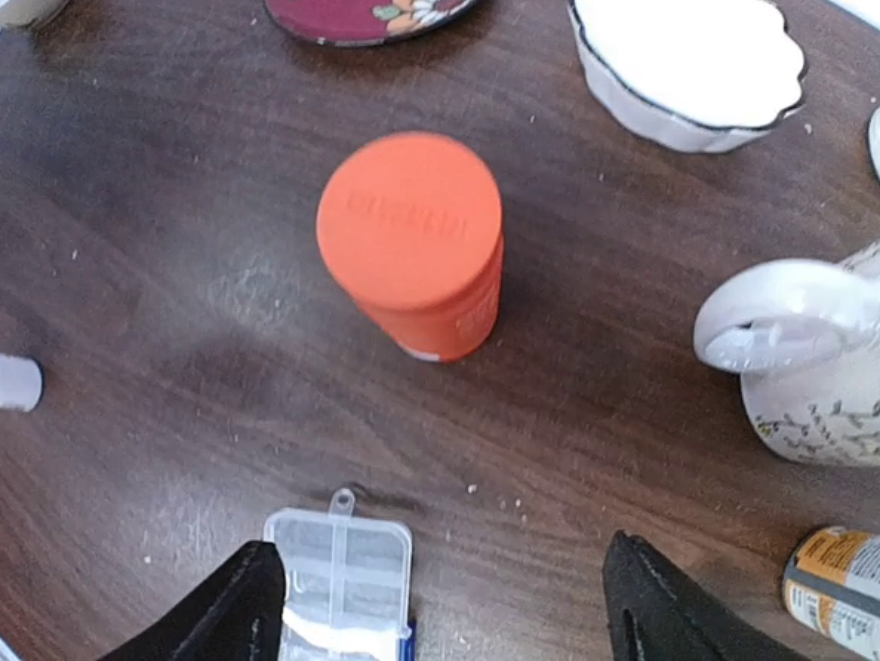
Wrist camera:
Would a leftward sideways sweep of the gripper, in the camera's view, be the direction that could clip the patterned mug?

no

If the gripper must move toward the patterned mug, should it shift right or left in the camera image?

right

